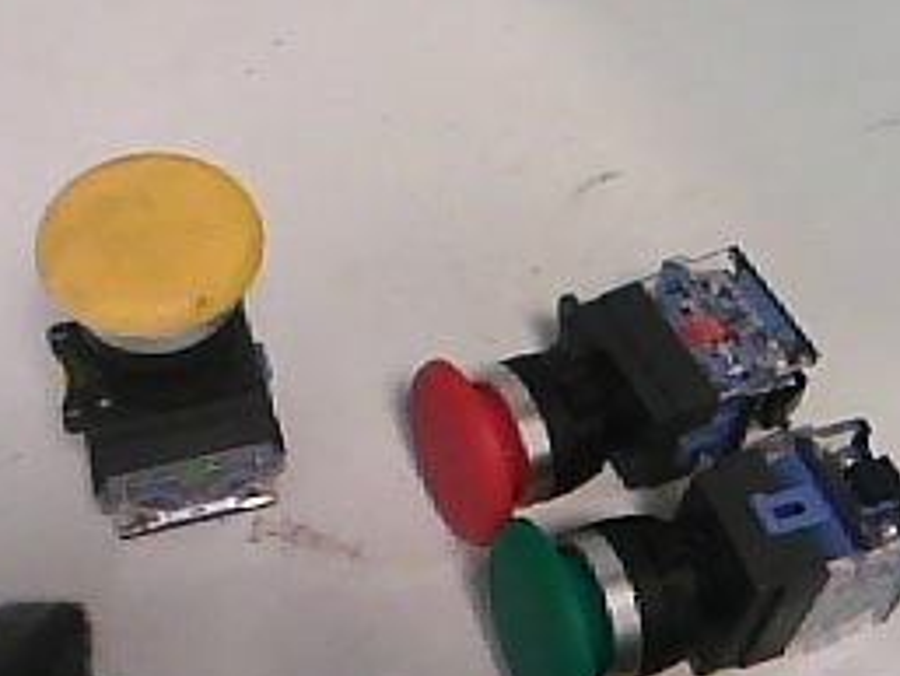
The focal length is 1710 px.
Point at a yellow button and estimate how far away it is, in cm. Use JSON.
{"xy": [152, 243], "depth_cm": 27.9}
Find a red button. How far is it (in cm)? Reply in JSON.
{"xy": [474, 457], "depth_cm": 31.1}
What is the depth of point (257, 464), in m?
0.319
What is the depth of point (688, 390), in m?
0.325
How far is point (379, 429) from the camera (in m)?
0.347
